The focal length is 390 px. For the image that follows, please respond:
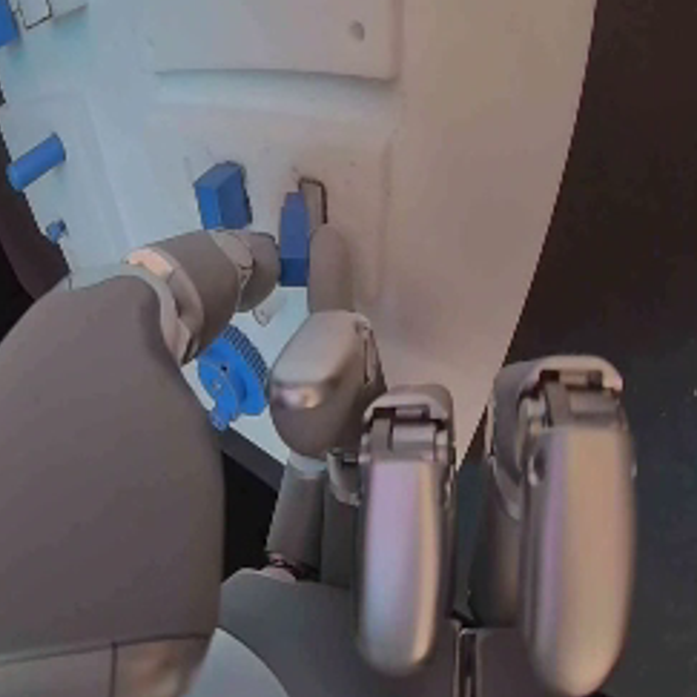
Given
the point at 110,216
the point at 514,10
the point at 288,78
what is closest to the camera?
the point at 514,10

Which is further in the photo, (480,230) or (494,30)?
(480,230)

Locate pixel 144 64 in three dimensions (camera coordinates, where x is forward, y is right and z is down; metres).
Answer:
(0.129, -0.079, -0.096)

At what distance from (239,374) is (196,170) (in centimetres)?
10.0

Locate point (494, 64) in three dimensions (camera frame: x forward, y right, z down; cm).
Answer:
(9.3, 4.2, -6.0)

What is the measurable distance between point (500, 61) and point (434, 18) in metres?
0.020

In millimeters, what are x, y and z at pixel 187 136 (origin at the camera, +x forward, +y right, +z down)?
(144, -65, -73)

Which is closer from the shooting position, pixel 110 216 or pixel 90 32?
pixel 90 32

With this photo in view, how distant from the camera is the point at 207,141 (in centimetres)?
14.1

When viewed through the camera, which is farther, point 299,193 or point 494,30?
point 299,193

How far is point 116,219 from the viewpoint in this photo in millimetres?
212

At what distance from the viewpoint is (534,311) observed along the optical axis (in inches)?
5.19

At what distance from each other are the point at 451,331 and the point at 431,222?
0.117ft

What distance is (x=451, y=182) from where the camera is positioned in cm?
11.7

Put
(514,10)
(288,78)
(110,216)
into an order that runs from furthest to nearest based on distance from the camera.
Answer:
(110,216) → (288,78) → (514,10)

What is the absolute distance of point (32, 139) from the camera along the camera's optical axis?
0.647 feet

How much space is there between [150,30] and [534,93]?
5.33 inches

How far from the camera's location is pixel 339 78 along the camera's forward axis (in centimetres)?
11.2

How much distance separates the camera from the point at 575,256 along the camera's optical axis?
0.382 ft

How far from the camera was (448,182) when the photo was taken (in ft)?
0.383

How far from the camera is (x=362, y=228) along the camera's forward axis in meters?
0.134

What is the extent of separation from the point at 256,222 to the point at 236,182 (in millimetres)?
16

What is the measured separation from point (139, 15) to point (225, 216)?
3.06 inches
